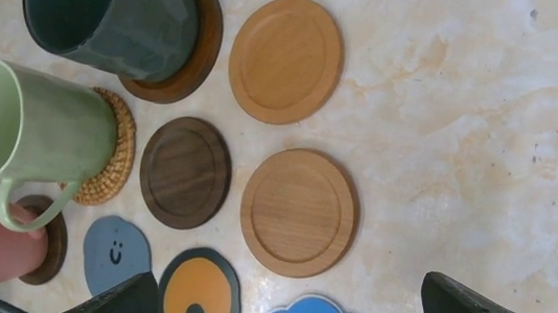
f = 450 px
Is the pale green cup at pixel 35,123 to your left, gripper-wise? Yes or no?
Yes
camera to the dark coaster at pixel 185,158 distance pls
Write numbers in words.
Three hundred sixty millimetres
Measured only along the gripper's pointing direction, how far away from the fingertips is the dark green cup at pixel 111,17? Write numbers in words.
One hundred ninety-two millimetres
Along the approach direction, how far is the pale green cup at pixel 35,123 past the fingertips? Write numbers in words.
One hundred seventy-six millimetres
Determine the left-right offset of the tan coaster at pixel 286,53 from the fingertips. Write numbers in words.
Left six millimetres
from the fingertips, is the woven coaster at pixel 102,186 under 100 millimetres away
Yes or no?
No
